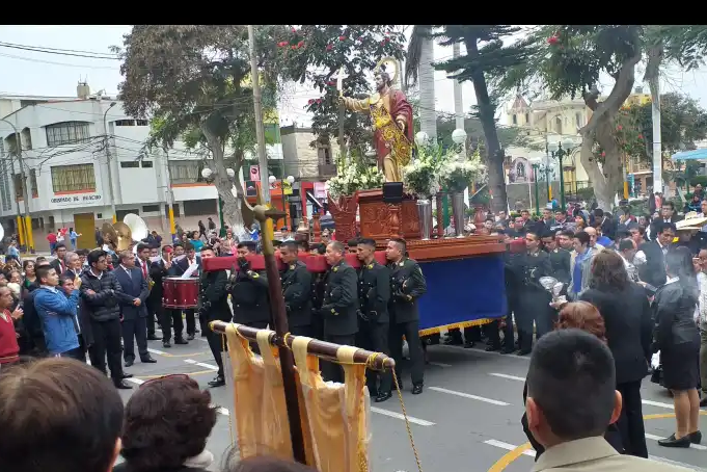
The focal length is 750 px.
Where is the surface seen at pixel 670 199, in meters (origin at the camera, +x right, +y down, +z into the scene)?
(6.34, -0.74, 14.68)

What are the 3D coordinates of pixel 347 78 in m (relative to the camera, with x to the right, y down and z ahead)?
(-0.11, -2.96, 14.17)

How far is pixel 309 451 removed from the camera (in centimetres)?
303

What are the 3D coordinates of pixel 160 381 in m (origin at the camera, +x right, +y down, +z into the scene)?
(-0.59, 0.44, 2.30)

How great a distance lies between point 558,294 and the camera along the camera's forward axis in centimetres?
851

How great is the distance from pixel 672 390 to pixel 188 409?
4.44 metres

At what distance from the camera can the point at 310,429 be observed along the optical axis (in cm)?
304

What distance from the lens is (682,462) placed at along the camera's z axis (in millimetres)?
5189

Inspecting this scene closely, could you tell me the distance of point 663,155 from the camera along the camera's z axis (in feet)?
60.2

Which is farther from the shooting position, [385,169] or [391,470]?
[385,169]

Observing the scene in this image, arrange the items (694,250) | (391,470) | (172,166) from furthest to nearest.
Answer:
(172,166) → (694,250) → (391,470)

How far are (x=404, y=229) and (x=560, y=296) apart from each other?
1.93 m

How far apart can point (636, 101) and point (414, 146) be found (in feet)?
26.0

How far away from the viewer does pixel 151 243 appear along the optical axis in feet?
48.0

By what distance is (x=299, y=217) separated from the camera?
1441 cm

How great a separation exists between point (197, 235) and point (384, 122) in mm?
12040

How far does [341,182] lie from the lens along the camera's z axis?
938 cm

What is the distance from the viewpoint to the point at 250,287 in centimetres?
814

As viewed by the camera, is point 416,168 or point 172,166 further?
point 172,166

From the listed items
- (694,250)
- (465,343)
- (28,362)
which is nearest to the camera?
(28,362)

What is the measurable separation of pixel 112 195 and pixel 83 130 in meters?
2.69

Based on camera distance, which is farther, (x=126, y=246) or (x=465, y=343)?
(x=126, y=246)

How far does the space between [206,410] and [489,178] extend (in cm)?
1338
